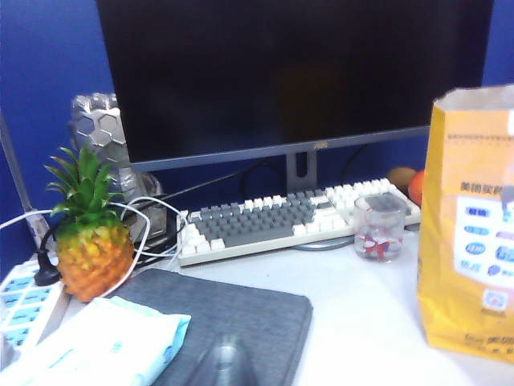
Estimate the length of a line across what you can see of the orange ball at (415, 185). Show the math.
Physical size ≈ 5.7 cm
Edge pixels: (414, 201), (416, 172)
Size in pixels = sqrt((416 - 414)^2 + (201 - 172)^2) = 29 px
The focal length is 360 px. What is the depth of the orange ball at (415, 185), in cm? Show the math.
Distance from the camera = focal length * physical size / size in pixels = 360 * 5.7 / 29 = 70.8 cm
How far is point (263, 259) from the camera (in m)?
0.612
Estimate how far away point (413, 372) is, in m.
0.385
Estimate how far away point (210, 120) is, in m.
0.564
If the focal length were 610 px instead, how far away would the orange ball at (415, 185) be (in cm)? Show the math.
Distance from the camera = focal length * physical size / size in pixels = 610 * 5.7 / 29 = 119.9 cm
